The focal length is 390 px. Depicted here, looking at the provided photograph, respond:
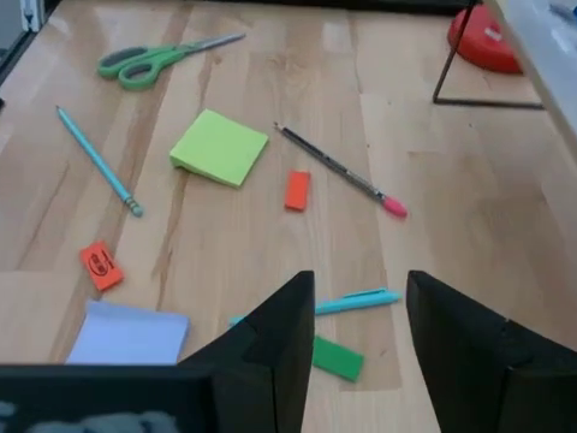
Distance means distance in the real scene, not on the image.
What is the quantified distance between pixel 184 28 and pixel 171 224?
33.2 cm

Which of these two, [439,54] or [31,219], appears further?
[439,54]

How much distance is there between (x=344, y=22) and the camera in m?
0.582

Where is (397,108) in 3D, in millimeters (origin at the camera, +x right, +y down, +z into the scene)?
(134, -132, 466)

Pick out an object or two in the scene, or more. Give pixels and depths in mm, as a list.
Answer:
- teal pen (351,302): 317 mm

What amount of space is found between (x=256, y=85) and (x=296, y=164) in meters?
0.138

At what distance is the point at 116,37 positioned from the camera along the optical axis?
0.538 m

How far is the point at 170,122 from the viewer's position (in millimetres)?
444

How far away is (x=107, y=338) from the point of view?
30.0 centimetres

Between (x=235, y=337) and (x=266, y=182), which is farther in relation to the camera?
(x=266, y=182)

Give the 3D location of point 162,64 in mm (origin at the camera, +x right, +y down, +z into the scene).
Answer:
(-154, -189, 496)

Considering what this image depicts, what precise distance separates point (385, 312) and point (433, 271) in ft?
0.205

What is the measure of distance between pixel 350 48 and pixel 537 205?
0.323 metres

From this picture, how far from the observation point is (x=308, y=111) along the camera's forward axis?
0.461 m

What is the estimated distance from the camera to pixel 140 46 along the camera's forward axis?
51.3 centimetres

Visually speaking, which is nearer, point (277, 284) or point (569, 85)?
point (569, 85)

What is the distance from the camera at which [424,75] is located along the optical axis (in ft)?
1.669

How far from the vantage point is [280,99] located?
47.1 cm
